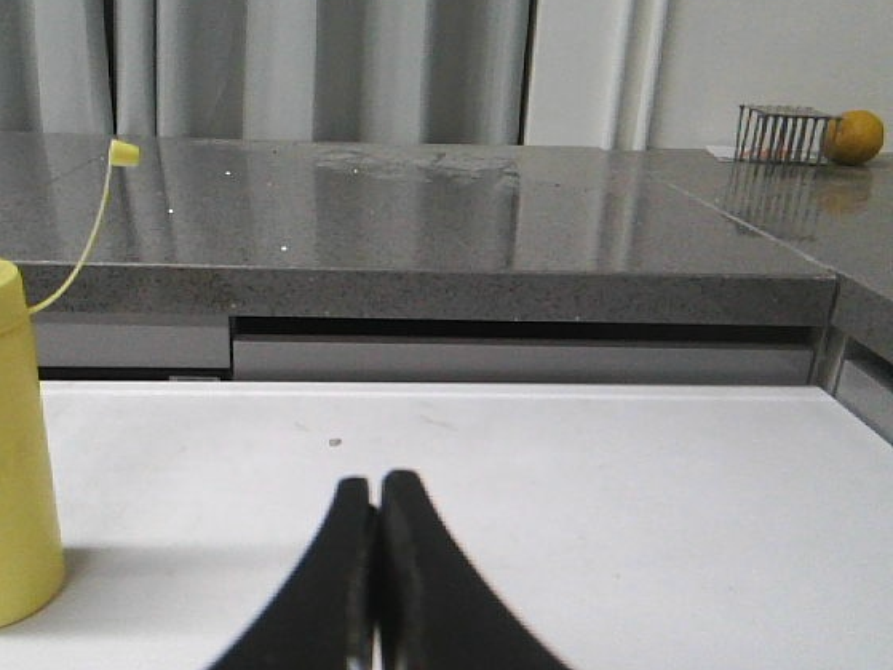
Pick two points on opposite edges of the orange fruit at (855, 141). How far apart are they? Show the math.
Actual span: about 6.9 cm
Edges: (855, 111), (855, 165)
Span in pixels = 165 - 111 = 54 px
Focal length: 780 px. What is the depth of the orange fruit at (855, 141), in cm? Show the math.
Distance from the camera = focal length * actual span / span in pixels = 780 * 6.9 / 54 = 99.7 cm
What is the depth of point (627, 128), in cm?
117.2
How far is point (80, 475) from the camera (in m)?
0.484
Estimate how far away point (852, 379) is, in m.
0.593
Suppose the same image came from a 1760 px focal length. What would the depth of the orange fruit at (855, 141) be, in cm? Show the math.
Distance from the camera = focal length * actual span / span in pixels = 1760 * 6.9 / 54 = 224.9 cm
